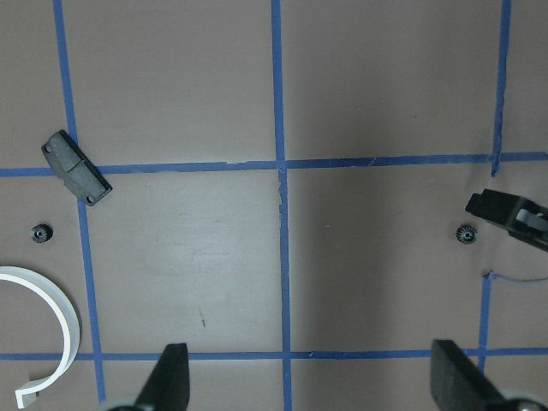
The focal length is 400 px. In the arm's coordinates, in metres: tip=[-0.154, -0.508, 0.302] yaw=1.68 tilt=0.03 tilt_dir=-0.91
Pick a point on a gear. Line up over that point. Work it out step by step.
Gear: pixel (467, 235)
Where the gripper would land: (295, 221)
Gap right in the picture ≈ 0.199 m
Gap up in the picture ≈ -0.018 m
Picture right, in the arm's axes = (cos(yaw), sin(yaw)) = (cos(1.68), sin(1.68)) = (-0.109, 0.994)
Picture up, in the arm's axes = (-sin(yaw), cos(yaw)) = (-0.994, -0.109)
Move = gap right × picture right + gap up × picture up = 0.199 × (-0.109, 0.994) + (-0.018) × (-0.994, -0.109) = (-0.004, 0.200) m
Goal = tip + move = (-0.154, -0.508) + (-0.004, 0.200) = (-0.158, -0.308) m
Distance to move = √((-0.004)² + 0.200²) = 0.200 m
Lined up before moving (within 0.02 m)? 0.200 ≥ 0.02, so no
